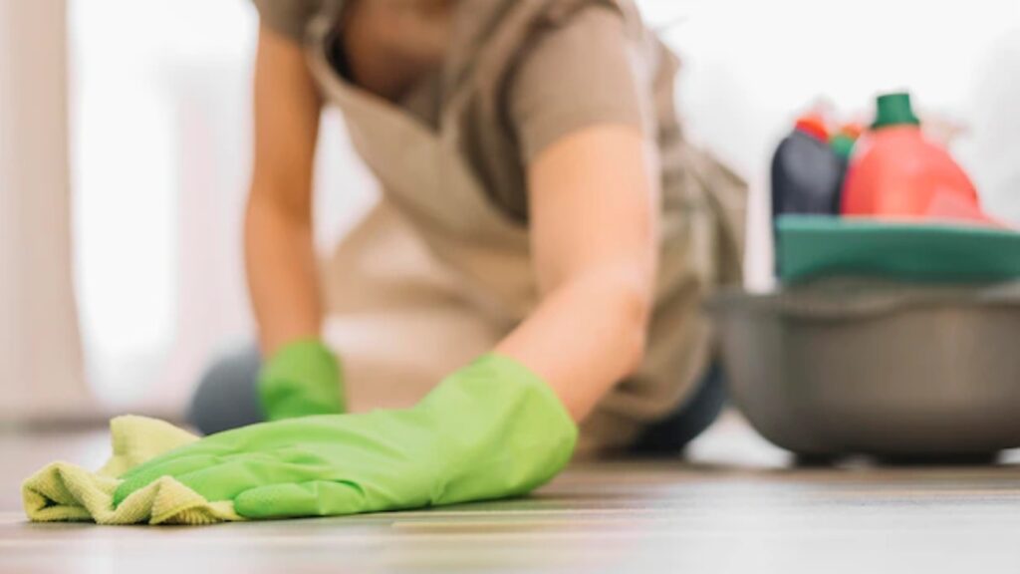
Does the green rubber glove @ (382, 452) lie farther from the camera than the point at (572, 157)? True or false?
false
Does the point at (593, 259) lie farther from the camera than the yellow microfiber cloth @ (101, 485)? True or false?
true
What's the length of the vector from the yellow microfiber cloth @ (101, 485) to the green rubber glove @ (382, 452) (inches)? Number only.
6.3
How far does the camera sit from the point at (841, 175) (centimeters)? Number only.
154.6
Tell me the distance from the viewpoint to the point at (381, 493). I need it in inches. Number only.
45.8
